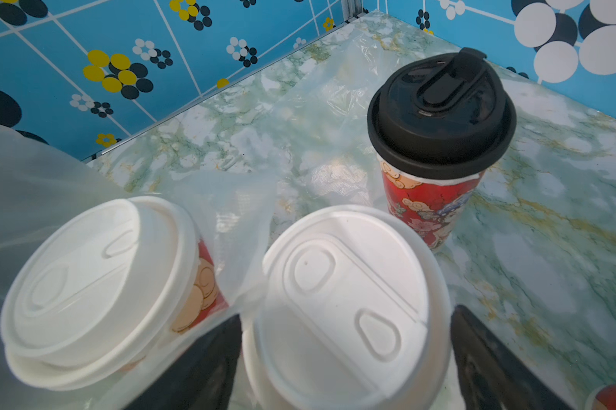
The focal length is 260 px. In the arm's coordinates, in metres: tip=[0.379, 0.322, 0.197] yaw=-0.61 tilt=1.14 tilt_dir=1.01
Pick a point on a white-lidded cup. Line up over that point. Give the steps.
White-lidded cup: pixel (345, 343)
Where the gripper would land: (340, 322)
Offset right in the picture ≈ 0.002 m
Offset up in the picture ≈ -0.006 m
Picture right, in the arm's axes = (cos(yaw), sin(yaw)) = (cos(-0.61), sin(-0.61)) = (0.820, -0.573)
Picture up, in the arm's axes = (-sin(yaw), cos(yaw)) = (0.573, 0.820)
Move = offset right × picture right + offset up × picture up = 0.002 × (0.820, -0.573) + (-0.006) × (0.573, 0.820) = (-0.002, -0.006) m
New position = tip + move = (0.379, 0.322) + (-0.002, -0.006) = (0.377, 0.316) m
Distance to move = √((-0.002)² + (-0.006)²) = 0.006 m
Lined up already (within 0.02 m)? 0.006 < 0.02, so yes
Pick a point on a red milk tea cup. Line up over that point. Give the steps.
Red milk tea cup: pixel (441, 112)
Where the gripper would land: (340, 322)
Offset right in the picture ≈ 0.059 m
Offset up in the picture ≈ 0.101 m
Picture right, in the arm's axes = (cos(yaw), sin(yaw)) = (cos(-0.61), sin(-0.61)) = (0.820, -0.573)
Picture up, in the arm's axes = (-sin(yaw), cos(yaw)) = (0.573, 0.820)
Move = offset right × picture right + offset up × picture up = 0.059 × (0.820, -0.573) + 0.101 × (0.573, 0.820) = (0.106, 0.049) m
New position = tip + move = (0.379, 0.322) + (0.106, 0.049) = (0.485, 0.371) m
Distance to move = √(0.106² + 0.049²) = 0.117 m
Lined up already (within 0.02 m)? 0.117 ≥ 0.02, so no
